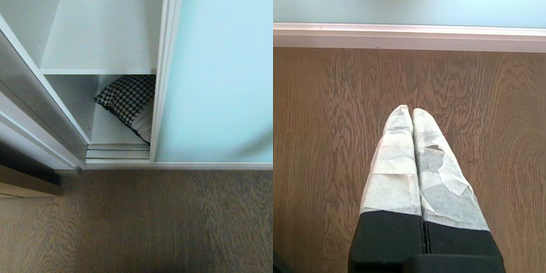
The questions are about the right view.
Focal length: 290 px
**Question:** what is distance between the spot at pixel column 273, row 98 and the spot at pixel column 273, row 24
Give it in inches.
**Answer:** 6.8 inches

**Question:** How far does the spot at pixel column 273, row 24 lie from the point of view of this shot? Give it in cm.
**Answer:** 62.7 centimeters

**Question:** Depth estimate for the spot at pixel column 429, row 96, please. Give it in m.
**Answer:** 0.720 meters

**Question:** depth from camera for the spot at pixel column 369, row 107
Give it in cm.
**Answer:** 69.9 centimeters

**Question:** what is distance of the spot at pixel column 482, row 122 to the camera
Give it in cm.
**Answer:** 72.1 centimeters

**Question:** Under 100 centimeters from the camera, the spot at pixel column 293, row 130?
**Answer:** Yes

